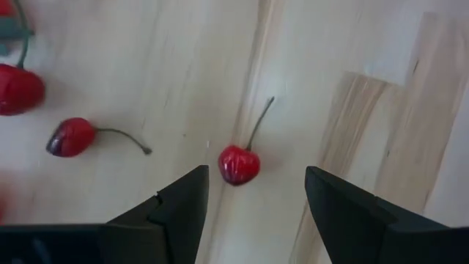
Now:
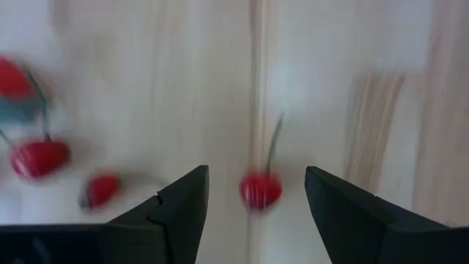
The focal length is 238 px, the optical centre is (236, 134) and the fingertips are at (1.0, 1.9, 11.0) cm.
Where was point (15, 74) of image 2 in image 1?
out of view
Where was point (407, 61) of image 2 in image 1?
[388, 74]
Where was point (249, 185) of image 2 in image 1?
[229, 157]
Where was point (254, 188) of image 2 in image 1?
[234, 160]
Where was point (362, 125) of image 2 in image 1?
[342, 119]
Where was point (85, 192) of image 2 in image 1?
[57, 138]
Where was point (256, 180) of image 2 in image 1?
[238, 152]
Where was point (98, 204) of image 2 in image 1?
[70, 155]
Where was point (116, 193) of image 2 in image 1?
[90, 146]
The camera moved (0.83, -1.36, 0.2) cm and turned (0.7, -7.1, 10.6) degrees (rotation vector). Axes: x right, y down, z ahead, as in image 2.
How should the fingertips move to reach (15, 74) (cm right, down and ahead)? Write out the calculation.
Match in image 1: out of view, so can't triangulate
Depth by eye ≈ 13.1 cm
Right of the camera ≈ -12.3 cm
Down from the camera ≈ -3.4 cm
From the fingertips = (right, down, depth) - fingertips = (-12.3, -3.4, 13.1) - (1.0, 1.9, 11.0) = (-13.3, -5.3, 2.1) cm
Is that point where the fingertips would close? no
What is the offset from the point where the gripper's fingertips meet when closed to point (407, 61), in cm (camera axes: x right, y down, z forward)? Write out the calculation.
Match in image 1: (388, 74)
Lens distortion: small
Without the rotation = (388, 74) rotated by (-0.7, 7.1, -10.6) degrees = (417, 40)
Disparity in y = 40 - 61 = -21 px
Pixels from centre = 40 - 134 = -94 px
Depth = (focal length × move down - pixels from centre × move ahead) / disparity = (238 × (-1.36) - (-94) × 0.2) / (-21) = (-323.68 - (-18.8)) / (-21) = -304.88 / (-21) = 14.5 cm
Right of the camera = (x - centre x) × depth / focal length = (407 - 236) × 14.5 / 238 = 10.4 cm
Down from the camera = (y - centre y) × depth / focal length = (61 - 134) × 14.5 / 238 = -4.4 cm
From the fingertips = (right, down, depth) - fingertips = (10.4, -4.4, 14.5) - (1.0, 1.9, 11.0) = (9.4, -6.3, 3.5) cm
Is that point where the fingertips would close? no
